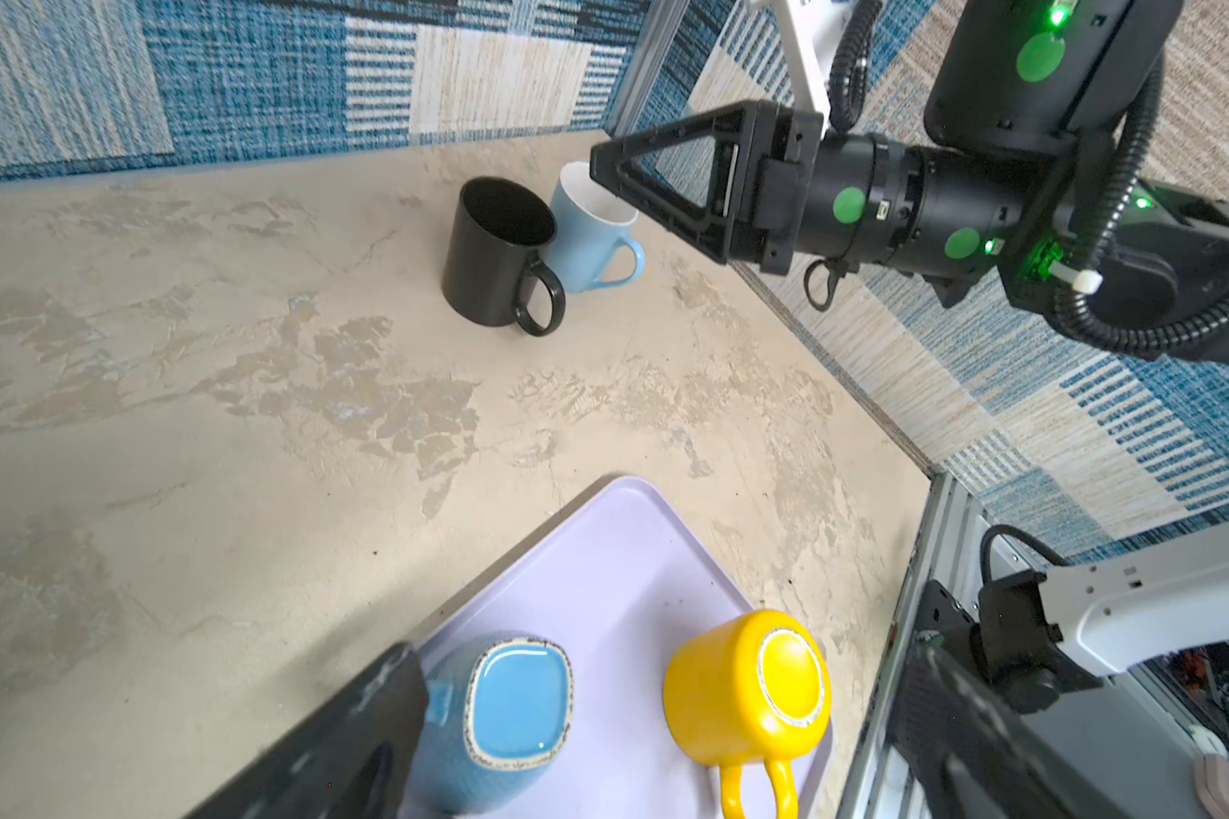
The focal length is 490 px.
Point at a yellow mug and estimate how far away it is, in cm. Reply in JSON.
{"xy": [749, 676], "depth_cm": 29.2}
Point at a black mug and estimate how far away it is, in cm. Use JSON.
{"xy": [520, 221], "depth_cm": 45.2}
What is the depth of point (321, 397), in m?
0.352
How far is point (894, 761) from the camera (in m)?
0.422
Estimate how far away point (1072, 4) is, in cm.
18.1
